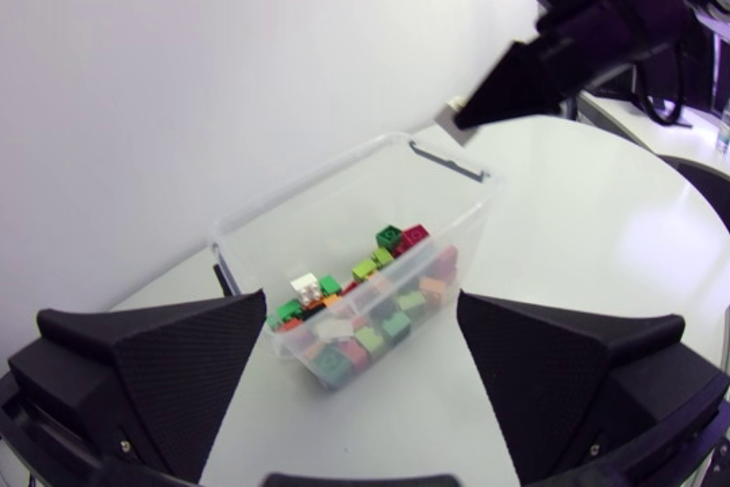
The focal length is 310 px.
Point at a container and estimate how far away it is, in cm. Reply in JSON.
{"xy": [402, 184], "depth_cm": 43.9}
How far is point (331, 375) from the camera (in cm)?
28.8
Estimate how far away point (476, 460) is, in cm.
22.9
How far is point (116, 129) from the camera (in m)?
0.365
